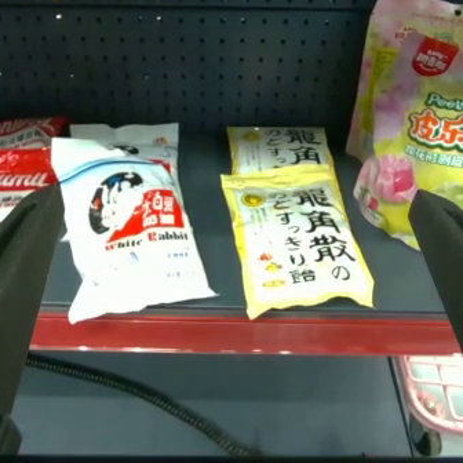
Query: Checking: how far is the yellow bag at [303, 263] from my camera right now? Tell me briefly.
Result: The distance between the lens and the yellow bag at [303, 263] is 422mm.
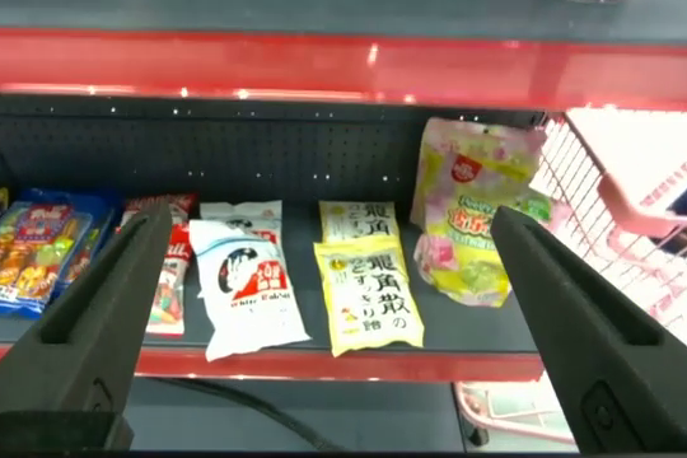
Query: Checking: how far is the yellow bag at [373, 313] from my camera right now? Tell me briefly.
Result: The distance between the lens and the yellow bag at [373, 313] is 543mm.
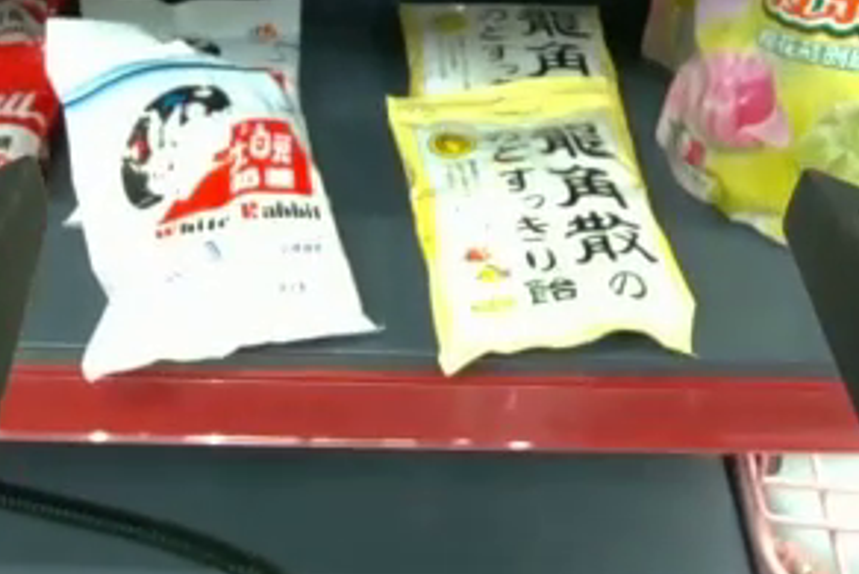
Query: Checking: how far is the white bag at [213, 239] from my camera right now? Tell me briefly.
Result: The distance between the lens and the white bag at [213, 239] is 430mm.
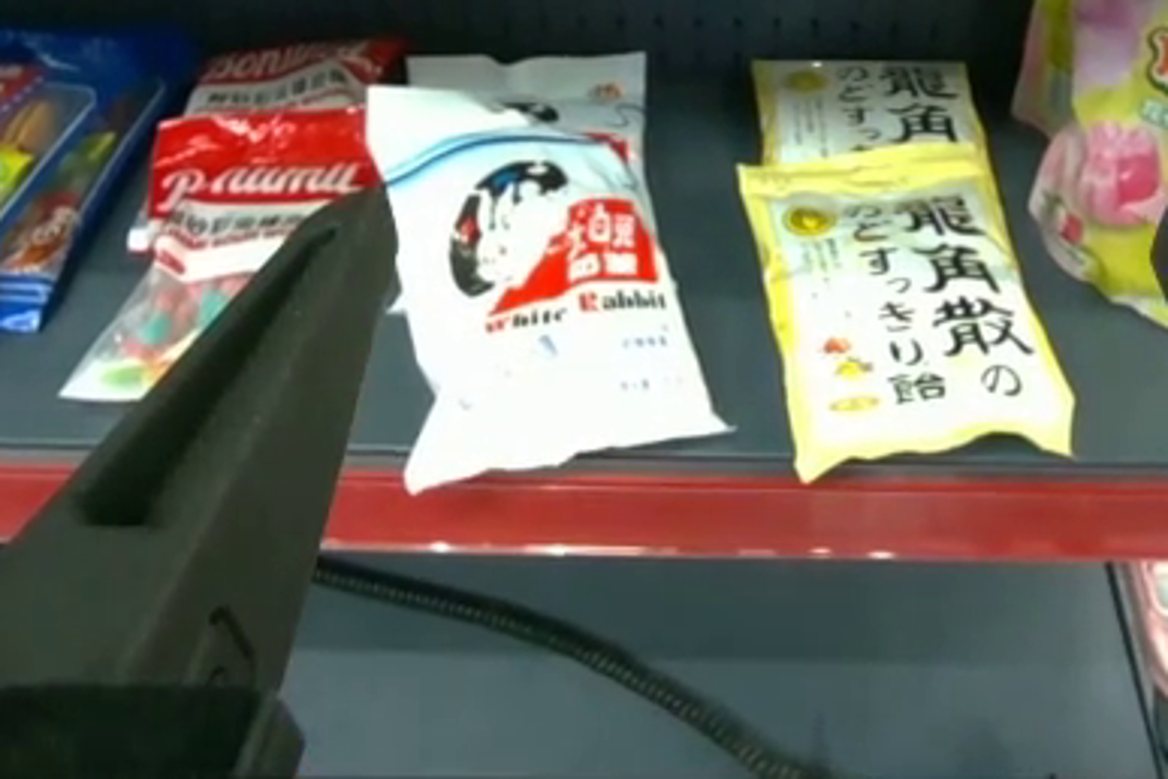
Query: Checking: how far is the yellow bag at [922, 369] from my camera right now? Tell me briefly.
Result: The distance between the lens and the yellow bag at [922, 369] is 417mm.
